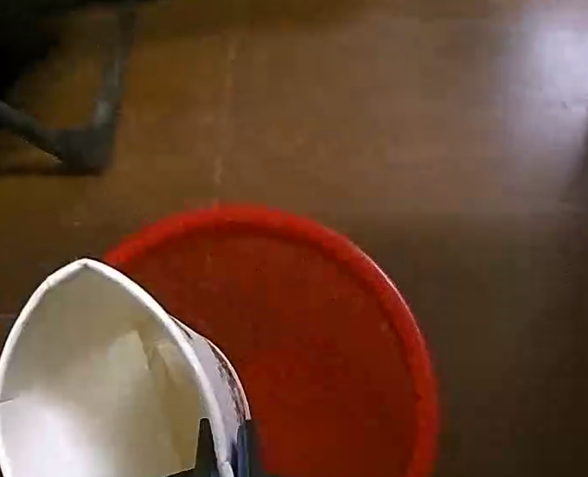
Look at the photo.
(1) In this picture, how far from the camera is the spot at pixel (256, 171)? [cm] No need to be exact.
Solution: It's about 49 cm away.
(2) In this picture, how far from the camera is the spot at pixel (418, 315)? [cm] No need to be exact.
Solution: It's about 40 cm away.
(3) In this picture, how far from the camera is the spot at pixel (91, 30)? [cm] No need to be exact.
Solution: It's about 63 cm away.
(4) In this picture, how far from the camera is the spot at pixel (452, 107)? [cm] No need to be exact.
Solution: It's about 46 cm away.
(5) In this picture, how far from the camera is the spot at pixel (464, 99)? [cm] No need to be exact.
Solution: It's about 46 cm away.
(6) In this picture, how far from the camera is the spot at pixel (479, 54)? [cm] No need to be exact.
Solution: It's about 48 cm away.
